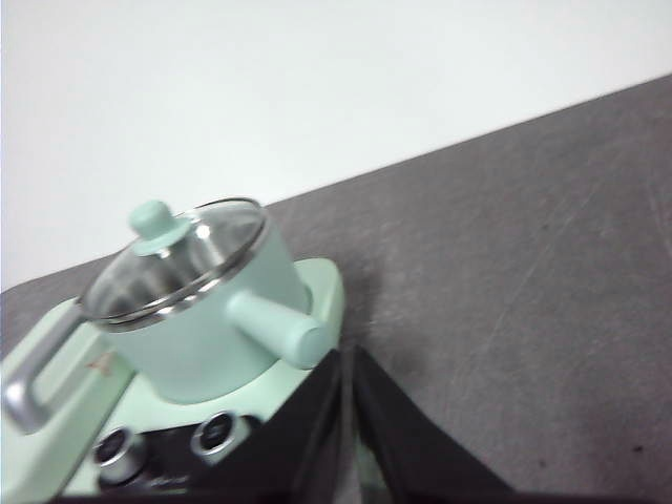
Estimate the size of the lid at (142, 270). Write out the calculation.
Physical size ≈ 15.2 cm
Endpoints: (84, 314), (241, 198)
Size in pixels = √((241 - 84)² + (314 - 198)²) = 195 px
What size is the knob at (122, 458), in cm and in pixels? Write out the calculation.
Physical size ≈ 3.6 cm
Endpoints: (113, 431), (129, 479)
Size in pixels = √((129 - 113)² + (479 - 431)²) = 51 px
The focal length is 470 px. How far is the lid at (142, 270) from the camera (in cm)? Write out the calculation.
Depth = focal length · physical size / size in pixels = 470 · 15.2 / 195 = 36.6 cm
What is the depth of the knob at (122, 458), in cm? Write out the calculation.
Depth = focal length · physical size / size in pixels = 470 · 3.6 / 51 = 33.2 cm
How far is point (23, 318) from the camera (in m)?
0.81
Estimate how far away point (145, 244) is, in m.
0.36
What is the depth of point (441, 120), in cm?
70.6
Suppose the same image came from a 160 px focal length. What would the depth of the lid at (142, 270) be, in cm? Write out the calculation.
Depth = focal length · physical size / size in pixels = 160 · 15.2 / 195 = 12.5 cm
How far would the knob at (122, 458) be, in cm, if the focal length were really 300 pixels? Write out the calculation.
Depth = focal length · physical size / size in pixels = 300 · 3.6 / 51 = 21.2 cm
